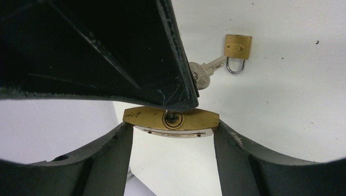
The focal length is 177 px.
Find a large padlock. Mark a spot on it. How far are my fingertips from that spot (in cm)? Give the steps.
Where the fingertips would meet: pixel (173, 120), depth ≈ 14.9 cm
Large padlock: pixel (196, 118), depth ≈ 11.8 cm
Forward = object depth - fingertip depth = 11.8 - 14.9 = -3.1 cm
Right of the fingertips ≈ 1.6 cm
Down from the fingertips ≈ -0.5 cm
Distance = √(forward² + right² + down²) = √((-3.1)² + 1.6² + (-0.5)²) = 3.5 cm
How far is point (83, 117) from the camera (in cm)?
65.1
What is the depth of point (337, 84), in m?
0.192
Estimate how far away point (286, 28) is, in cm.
20.8
